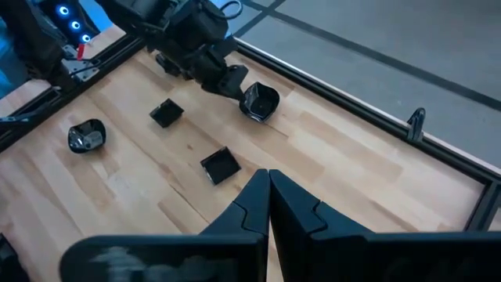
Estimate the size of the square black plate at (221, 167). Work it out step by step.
Real span ≈ 6.0 cm
Opposite edges: (207, 173), (233, 157)
Span in the image = √((233 - 207)² + (173 - 157)²) = 31 px
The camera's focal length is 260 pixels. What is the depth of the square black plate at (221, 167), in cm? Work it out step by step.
Depth = focal length · real span / span in the image = 260 · 6.0 / 31 = 50.3 cm
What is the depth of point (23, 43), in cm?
52.7
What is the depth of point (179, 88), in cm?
64.6
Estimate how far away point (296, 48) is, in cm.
185.3
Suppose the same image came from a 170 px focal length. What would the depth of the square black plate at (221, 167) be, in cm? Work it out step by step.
Depth = focal length · real span / span in the image = 170 · 6.0 / 31 = 32.9 cm
